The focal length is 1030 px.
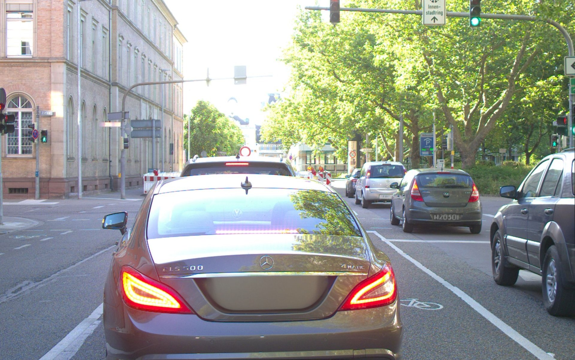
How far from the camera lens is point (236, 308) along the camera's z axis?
18.6ft

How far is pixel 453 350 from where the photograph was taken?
855 centimetres

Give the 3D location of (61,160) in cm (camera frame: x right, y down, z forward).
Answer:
(-970, -70, 4437)

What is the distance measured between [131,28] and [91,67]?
14.4m

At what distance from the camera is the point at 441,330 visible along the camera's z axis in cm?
966

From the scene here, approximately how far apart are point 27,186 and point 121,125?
573 cm

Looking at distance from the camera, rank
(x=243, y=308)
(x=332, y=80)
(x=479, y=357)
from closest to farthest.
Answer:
1. (x=243, y=308)
2. (x=479, y=357)
3. (x=332, y=80)

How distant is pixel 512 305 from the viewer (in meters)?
11.4

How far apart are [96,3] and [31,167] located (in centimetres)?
994

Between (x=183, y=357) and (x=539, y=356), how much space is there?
3809mm

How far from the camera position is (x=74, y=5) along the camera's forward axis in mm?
44510

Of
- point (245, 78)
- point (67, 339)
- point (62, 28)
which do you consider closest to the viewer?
point (67, 339)

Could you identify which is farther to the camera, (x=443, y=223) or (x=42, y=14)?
(x=42, y=14)

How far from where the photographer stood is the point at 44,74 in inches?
1746

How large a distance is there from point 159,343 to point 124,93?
52010 millimetres

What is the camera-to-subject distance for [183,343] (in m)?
5.66

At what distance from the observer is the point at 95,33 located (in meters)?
49.9

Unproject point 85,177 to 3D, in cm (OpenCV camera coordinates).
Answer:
(-915, 5, 4683)

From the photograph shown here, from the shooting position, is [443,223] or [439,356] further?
[443,223]

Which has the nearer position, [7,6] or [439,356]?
[439,356]

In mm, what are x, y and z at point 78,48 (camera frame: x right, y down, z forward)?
(-9384, -5730, 46355)

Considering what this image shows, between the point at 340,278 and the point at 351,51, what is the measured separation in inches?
2438

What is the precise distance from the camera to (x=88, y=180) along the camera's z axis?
4751 cm
